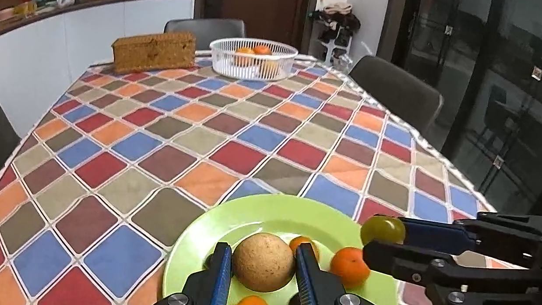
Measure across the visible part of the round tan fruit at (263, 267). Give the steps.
Physical size ~ 2.7 cm
Edge pixels: (263, 232), (263, 292)
Size in the image = 292 - 232 = 60 px
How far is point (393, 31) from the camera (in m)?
1.49
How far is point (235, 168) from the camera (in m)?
0.38
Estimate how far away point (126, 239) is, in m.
0.26
